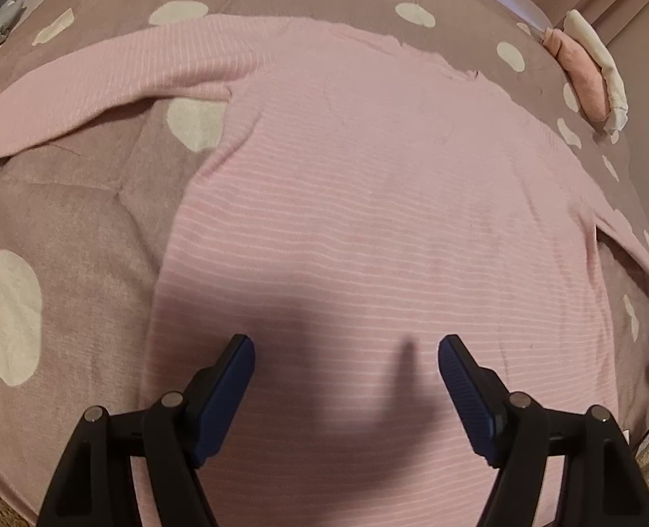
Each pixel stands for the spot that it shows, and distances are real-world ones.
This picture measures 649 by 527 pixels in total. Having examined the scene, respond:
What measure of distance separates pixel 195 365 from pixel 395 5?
1.680 feet

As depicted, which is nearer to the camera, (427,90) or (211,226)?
(211,226)

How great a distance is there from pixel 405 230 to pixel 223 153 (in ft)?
0.375

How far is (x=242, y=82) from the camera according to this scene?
0.182 m

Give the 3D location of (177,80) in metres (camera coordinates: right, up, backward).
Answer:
(-0.105, 0.126, -0.164)

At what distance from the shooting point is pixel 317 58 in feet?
0.725

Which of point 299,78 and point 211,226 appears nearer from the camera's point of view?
point 211,226

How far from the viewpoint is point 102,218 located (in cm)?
12.7

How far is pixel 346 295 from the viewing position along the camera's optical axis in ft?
0.482

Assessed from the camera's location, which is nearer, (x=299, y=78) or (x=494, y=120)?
(x=299, y=78)

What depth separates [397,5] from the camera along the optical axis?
12.87 inches

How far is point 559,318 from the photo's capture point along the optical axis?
189 millimetres

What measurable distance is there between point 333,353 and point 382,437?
1.92 inches

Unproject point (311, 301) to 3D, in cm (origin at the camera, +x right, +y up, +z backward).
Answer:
(-0.6, -1.8, -14.1)

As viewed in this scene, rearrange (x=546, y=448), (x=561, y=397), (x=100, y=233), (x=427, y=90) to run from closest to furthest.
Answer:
(x=546, y=448) → (x=100, y=233) → (x=561, y=397) → (x=427, y=90)

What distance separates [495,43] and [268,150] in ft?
1.660

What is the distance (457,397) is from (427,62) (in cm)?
33.1

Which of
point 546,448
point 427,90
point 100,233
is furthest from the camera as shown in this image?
point 427,90

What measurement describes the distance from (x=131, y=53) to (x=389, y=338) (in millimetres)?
303

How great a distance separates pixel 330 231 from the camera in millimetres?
158

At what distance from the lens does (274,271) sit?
0.463 ft

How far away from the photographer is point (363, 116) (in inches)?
7.77

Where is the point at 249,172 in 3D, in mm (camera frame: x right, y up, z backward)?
(-42, 49, -156)
